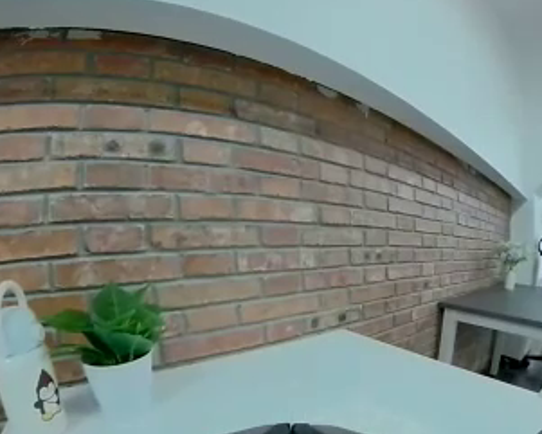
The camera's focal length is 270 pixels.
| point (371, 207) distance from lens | 88.3 centimetres |
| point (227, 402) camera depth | 37.4 centimetres |
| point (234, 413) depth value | 34.2 centimetres |
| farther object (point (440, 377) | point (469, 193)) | point (469, 193) |
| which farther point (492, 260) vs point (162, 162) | point (492, 260) |
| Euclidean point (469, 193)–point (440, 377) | 134.4 centimetres |
